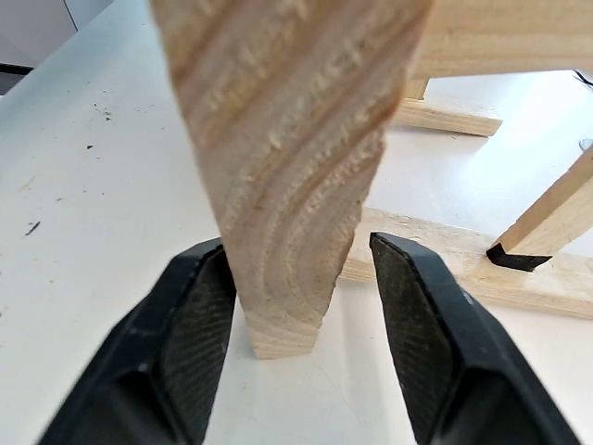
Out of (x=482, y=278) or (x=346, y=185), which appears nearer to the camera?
(x=346, y=185)

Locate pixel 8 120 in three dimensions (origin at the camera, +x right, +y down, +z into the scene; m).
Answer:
(-0.192, -0.070, 0.179)

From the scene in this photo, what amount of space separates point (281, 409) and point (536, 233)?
0.439ft

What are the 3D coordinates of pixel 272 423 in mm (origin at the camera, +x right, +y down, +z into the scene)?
(-12, 75, 109)

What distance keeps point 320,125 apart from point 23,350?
0.145 metres

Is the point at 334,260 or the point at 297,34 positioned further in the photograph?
the point at 334,260

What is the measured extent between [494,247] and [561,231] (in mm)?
28

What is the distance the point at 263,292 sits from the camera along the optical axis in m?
0.080

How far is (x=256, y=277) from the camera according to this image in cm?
7.5

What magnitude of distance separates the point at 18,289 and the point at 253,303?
11.8cm

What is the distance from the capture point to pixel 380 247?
9.3 centimetres

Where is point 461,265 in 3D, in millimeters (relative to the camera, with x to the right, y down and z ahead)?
(80, 19, 144)

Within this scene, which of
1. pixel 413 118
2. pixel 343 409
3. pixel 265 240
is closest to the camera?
pixel 265 240

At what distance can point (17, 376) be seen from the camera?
0.345 feet

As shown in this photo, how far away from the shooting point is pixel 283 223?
0.212 ft

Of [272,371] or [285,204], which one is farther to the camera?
[272,371]

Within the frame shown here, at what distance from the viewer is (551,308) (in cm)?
15.6

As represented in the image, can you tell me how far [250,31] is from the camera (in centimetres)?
4.1

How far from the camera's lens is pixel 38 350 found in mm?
112

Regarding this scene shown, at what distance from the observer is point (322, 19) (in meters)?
0.041

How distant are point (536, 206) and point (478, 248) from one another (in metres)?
0.036

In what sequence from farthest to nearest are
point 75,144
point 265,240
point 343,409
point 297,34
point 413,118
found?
point 413,118 → point 75,144 → point 343,409 → point 265,240 → point 297,34

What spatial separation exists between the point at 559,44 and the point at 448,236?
0.104 metres
